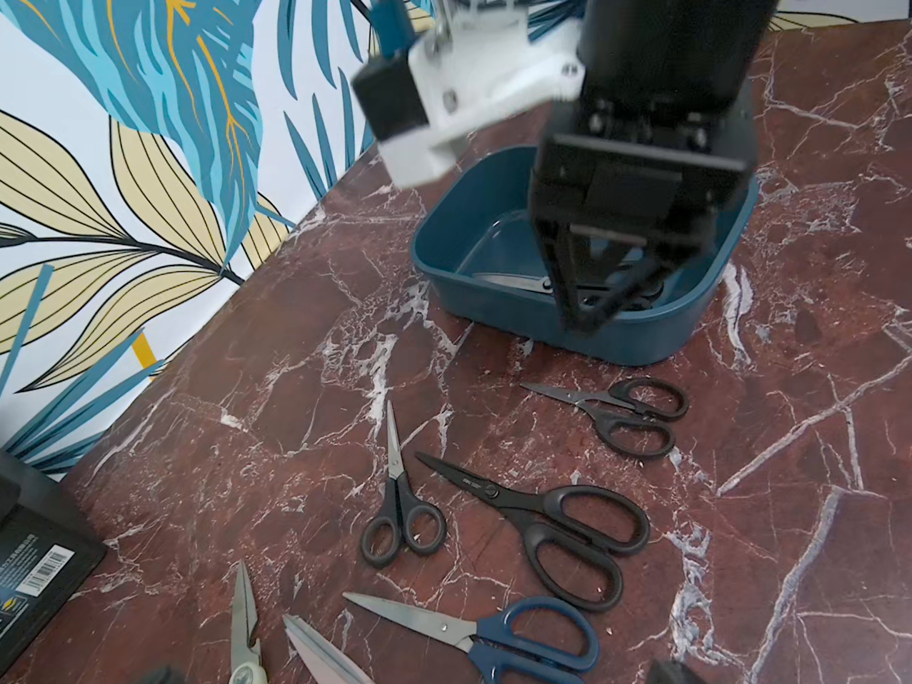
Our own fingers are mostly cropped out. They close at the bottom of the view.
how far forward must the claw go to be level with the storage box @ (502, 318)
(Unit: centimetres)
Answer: 32.1
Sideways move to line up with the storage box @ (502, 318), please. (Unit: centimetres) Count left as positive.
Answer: -7.2
